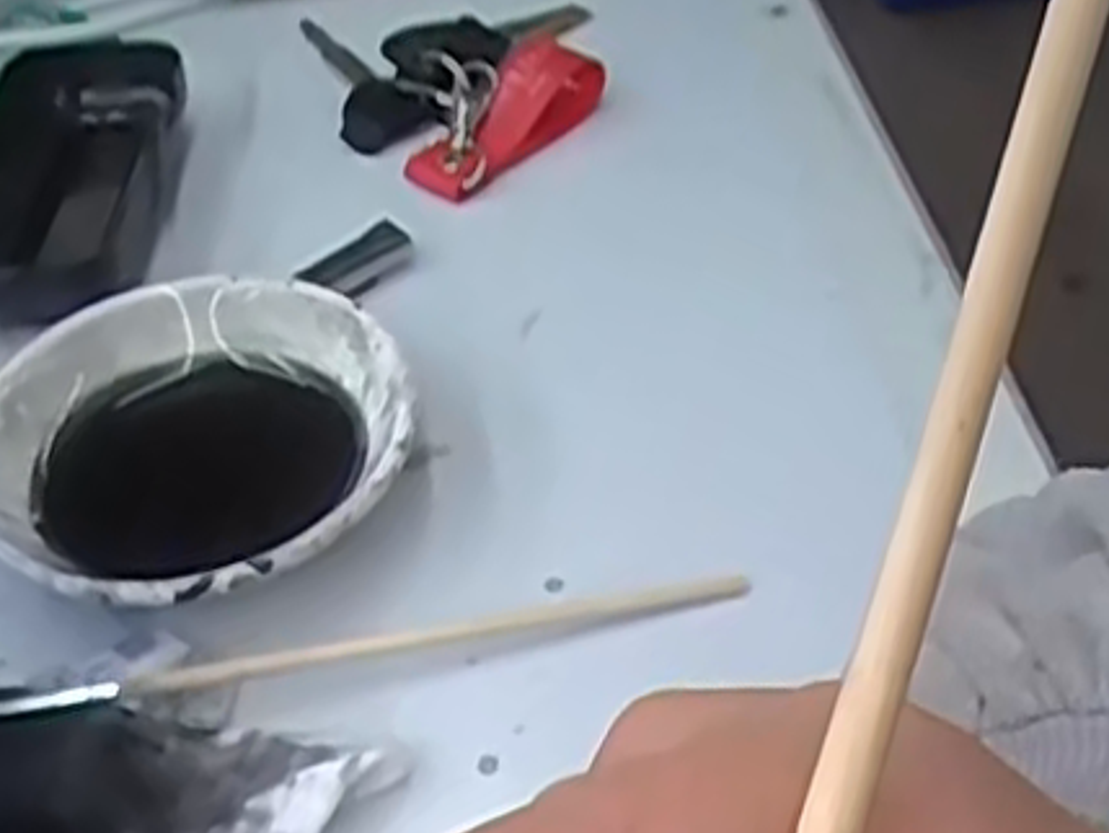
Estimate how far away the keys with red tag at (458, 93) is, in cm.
45.6
